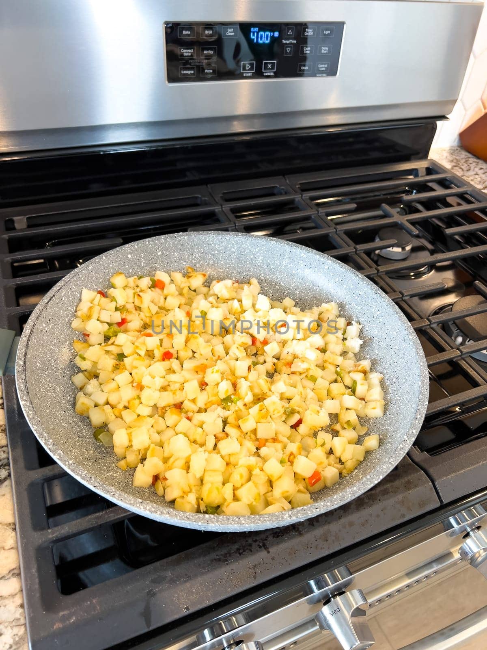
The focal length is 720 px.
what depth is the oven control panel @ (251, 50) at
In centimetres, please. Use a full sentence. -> Measured from the camera, the oven control panel @ (251, 50) is 120.9 centimetres away.
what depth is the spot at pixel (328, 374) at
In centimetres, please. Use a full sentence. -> Measured from the camera, the spot at pixel (328, 374) is 103.1 centimetres away.
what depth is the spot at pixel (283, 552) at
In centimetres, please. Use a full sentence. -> Measured from the camera, the spot at pixel (283, 552) is 81.6 centimetres away.
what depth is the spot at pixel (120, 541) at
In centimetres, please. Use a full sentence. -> Measured from the camera, the spot at pixel (120, 541) is 84.8 centimetres away.
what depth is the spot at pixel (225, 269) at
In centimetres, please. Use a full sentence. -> Measured from the camera, the spot at pixel (225, 269) is 116.2 centimetres away.
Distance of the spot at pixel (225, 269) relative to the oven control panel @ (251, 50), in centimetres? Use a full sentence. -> The vector from the oven control panel @ (251, 50) to the spot at pixel (225, 269) has a length of 37.6 centimetres.
